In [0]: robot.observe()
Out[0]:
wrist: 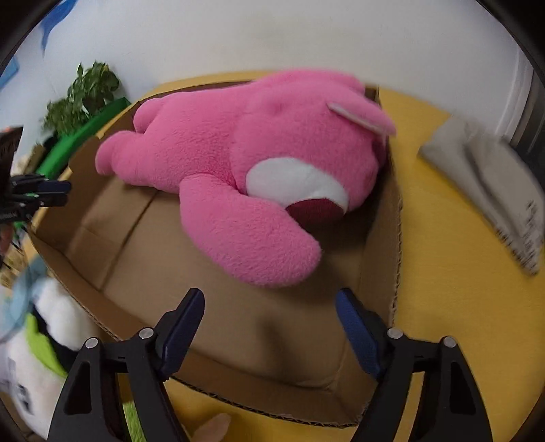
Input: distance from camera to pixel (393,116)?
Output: 33.1 cm
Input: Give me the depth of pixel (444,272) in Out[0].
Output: 16.8 cm
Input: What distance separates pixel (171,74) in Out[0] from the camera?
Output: 58.1 cm
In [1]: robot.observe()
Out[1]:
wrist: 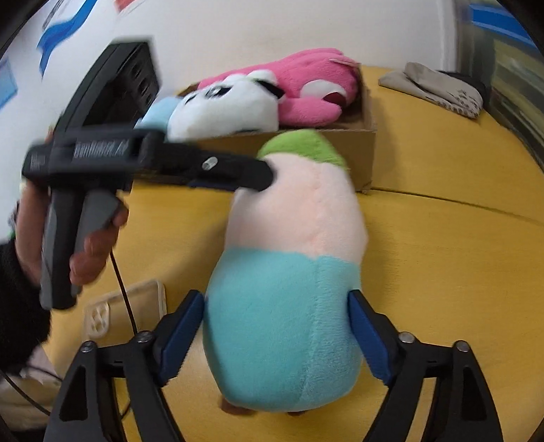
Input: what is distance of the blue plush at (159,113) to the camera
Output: 31.1 cm
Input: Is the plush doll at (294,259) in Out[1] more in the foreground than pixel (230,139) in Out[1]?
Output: yes
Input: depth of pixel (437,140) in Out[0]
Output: 23.1 cm
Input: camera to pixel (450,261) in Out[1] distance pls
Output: 14.6 cm
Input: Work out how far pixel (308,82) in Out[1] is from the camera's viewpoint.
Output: 29.5 cm
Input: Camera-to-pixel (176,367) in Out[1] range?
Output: 6.5 cm
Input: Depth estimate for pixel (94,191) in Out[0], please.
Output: 27.4 cm
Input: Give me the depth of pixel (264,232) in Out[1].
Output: 11.5 cm
